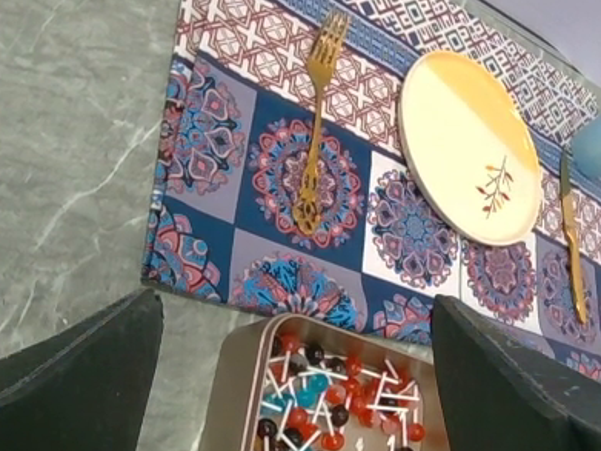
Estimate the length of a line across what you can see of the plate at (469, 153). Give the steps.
Physical span ≈ 20.7 cm
Edge pixels: (422, 56), (515, 242)
Apparent span = sqrt((515 - 422)^2 + (242 - 56)^2) = 208 px
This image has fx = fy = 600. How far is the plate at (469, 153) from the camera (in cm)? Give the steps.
Depth = focal length * physical span / apparent span = 600 * 20.7 / 208 = 59.7 cm
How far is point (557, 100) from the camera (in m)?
0.76
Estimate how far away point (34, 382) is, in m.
0.09
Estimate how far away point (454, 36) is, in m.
0.66
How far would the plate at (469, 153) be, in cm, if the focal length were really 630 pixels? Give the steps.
Depth = focal length * physical span / apparent span = 630 * 20.7 / 208 = 62.7 cm
